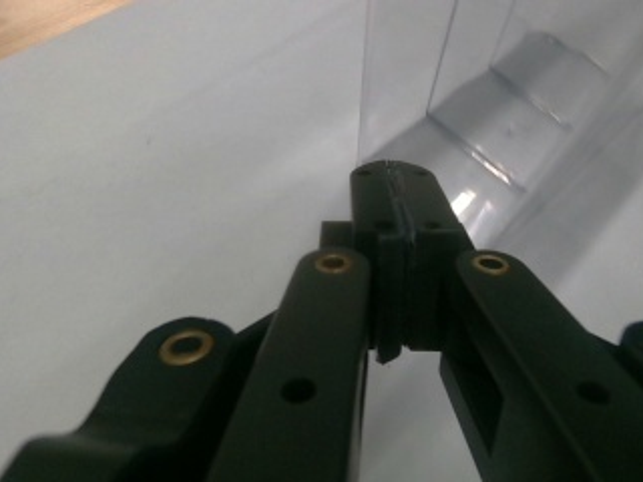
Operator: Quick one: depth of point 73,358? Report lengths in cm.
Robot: Roughly 13.4 centimetres.
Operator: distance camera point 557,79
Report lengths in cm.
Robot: Looks like 18.1 centimetres.
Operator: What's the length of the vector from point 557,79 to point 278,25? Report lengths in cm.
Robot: 12.7 centimetres or so.
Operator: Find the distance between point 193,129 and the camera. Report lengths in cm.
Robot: Looks like 17.4 centimetres.
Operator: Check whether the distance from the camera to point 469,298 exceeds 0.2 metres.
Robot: no
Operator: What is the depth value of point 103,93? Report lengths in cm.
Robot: 18.4 centimetres, roughly.
